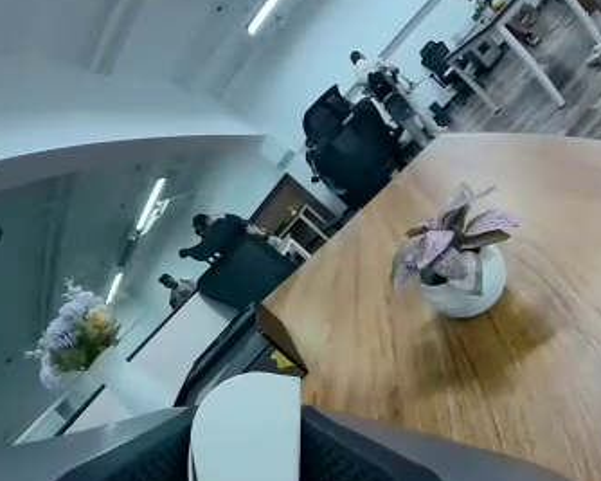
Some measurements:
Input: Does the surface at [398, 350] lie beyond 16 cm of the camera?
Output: Yes.
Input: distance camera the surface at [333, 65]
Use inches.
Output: 168.8 in, roughly.
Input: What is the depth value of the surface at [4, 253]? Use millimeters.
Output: Maybe 2289 mm.
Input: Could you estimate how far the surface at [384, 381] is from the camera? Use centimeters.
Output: It's about 21.0 cm away.
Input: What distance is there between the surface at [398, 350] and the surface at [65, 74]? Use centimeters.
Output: 319.8 cm
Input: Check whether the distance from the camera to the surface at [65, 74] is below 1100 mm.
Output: No.
